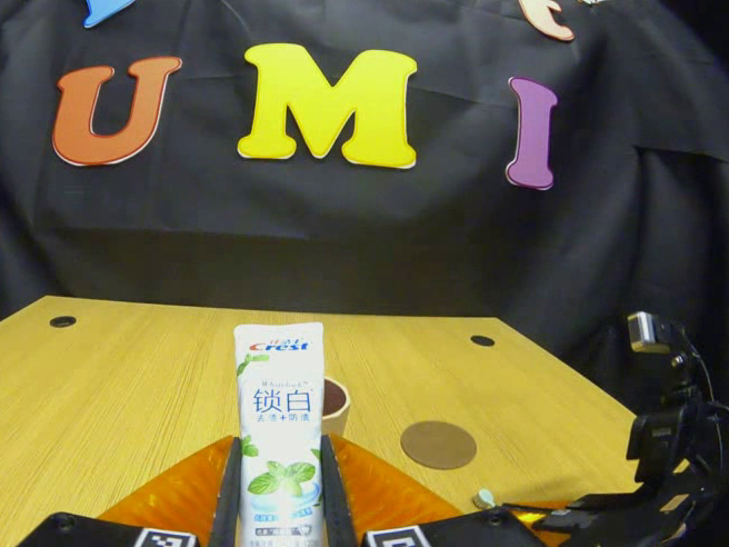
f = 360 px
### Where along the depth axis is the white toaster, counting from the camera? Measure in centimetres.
not in this picture

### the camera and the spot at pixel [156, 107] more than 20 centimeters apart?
yes

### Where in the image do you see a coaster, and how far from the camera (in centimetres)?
[438, 443], 33.9 centimeters

